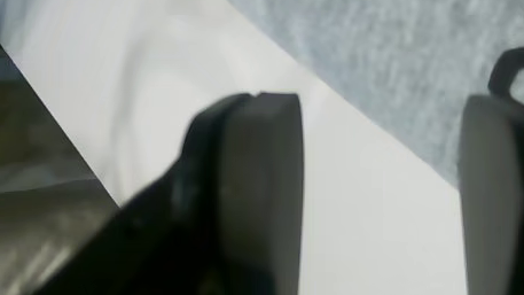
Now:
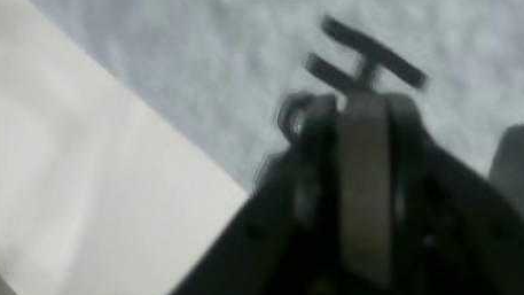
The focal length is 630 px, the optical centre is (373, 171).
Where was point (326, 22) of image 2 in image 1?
out of view
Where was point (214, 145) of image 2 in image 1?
[409, 121]
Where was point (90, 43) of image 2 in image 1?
[275, 25]
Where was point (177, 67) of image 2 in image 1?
[367, 37]
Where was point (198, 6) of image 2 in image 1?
out of view
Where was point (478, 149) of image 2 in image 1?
out of view
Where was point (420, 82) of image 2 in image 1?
out of view
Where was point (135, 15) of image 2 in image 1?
out of view
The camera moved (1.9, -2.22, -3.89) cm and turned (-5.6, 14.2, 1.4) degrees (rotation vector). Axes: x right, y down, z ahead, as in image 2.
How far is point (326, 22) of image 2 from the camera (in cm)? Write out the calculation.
In image 1: out of view, so can't triangulate
Depth ≈ 18.9 cm
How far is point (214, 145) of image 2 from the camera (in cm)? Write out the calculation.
In image 1: (409, 121)
Lens distortion: small
Without the rotation = (409, 121) rotated by (5.6, -14.2, -1.4) degrees = (249, 58)
Shift in y = 58 - 145 = -87 px
Pixels from centre = 58 - 171 = -113 px
Depth = (focal length · move down - pixels from centre · move ahead) / shift = (630 · (-2.22) - (-113) · (-3.89)) / (-87) = (-1398.6 - 439.57) / (-87) = -1838.17 / (-87) = 21.1 cm
